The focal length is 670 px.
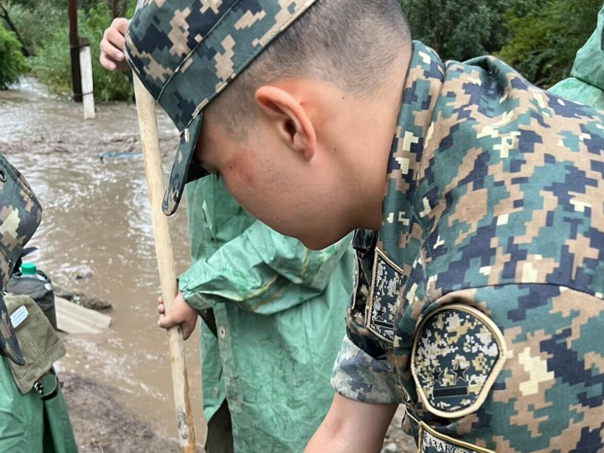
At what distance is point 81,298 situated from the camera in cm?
502

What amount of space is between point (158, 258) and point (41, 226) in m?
4.90

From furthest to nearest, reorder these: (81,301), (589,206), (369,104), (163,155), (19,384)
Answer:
(163,155) → (81,301) → (19,384) → (369,104) → (589,206)

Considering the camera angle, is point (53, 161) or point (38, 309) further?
point (53, 161)

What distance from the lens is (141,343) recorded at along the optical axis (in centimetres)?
453

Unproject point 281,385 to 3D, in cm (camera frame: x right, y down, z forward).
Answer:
(-7, 55, 230)

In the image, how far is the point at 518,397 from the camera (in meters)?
0.83

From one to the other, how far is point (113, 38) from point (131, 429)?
2.11 metres

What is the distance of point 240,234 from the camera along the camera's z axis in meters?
2.36

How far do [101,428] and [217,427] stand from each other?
1.08 meters

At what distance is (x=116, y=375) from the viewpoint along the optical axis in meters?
4.13

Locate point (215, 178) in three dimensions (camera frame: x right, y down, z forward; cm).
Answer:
(-29, -16, 225)

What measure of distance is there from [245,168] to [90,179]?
804cm

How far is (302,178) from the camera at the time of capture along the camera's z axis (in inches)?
43.2

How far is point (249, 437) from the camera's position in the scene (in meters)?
2.40

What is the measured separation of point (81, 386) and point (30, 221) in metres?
2.56

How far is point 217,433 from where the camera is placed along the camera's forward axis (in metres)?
2.72

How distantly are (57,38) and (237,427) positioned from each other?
1820 cm

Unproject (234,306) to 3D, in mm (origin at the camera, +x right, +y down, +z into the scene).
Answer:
(-236, 280, 2349)

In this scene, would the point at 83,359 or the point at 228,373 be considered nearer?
the point at 228,373

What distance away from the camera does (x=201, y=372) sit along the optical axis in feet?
8.76

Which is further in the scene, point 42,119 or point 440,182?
point 42,119

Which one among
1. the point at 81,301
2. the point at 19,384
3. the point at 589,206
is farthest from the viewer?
the point at 81,301
